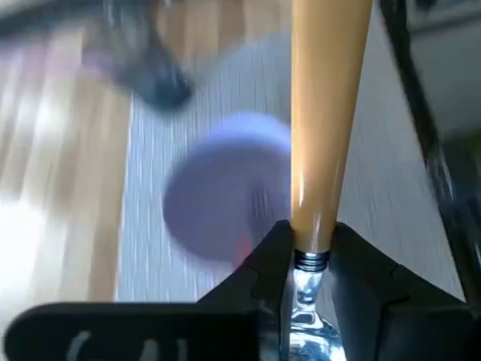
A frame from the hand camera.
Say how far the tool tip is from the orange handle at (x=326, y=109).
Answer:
Estimated at 1.8 inches.
